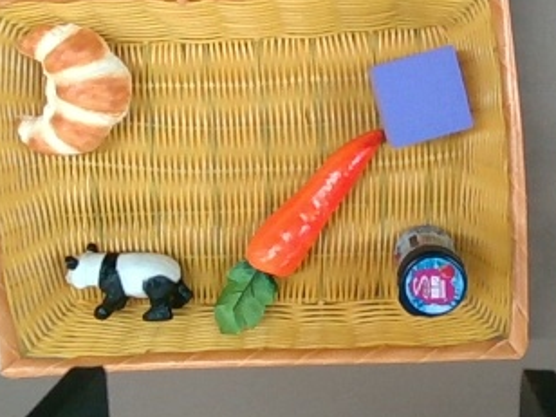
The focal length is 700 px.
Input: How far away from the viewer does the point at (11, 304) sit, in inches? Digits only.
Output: 22.0
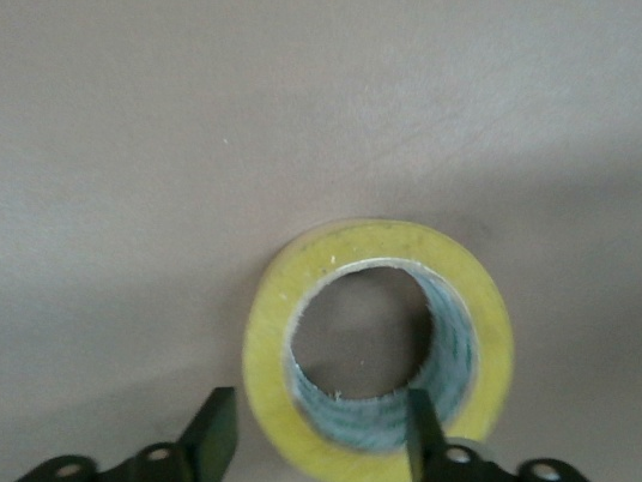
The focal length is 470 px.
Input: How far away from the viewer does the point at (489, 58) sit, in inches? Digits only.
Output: 9.1
